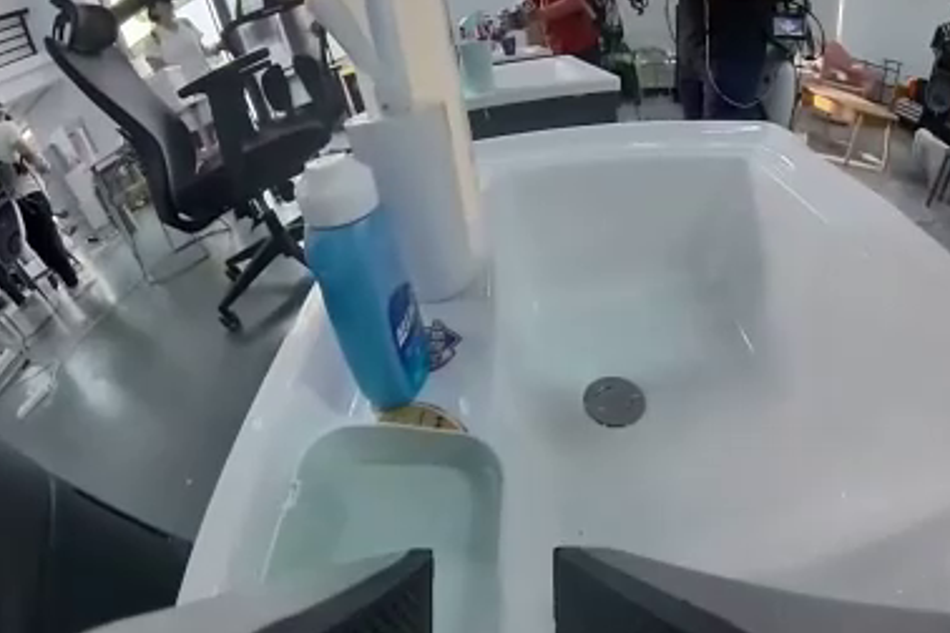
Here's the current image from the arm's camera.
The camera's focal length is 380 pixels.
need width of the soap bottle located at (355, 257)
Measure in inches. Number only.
1.3
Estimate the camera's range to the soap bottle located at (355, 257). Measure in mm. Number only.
126
